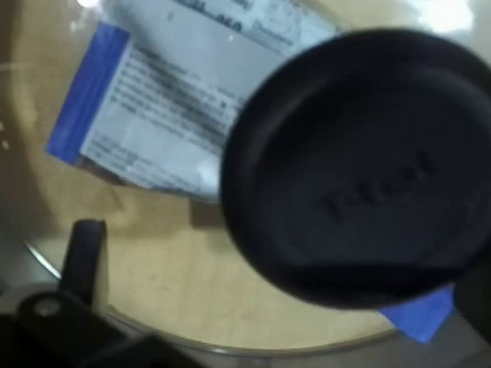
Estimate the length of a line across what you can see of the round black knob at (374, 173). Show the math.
Real size ≈ 5.5 cm
Opposite edges: (322, 42), (422, 295)
Apparent size = √((422 - 322)² + (295 - 42)²) = 272 px
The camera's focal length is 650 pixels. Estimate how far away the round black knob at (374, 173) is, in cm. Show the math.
Distance = focal length × real size / apparent size = 650 × 5.5 / 272 = 13.1 cm
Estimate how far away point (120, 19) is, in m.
0.174
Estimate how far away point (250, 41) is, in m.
0.169
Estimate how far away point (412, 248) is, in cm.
12.7
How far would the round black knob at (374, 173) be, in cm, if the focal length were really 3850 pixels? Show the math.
Distance = focal length × real size / apparent size = 3850 × 5.5 / 272 = 77.8 cm
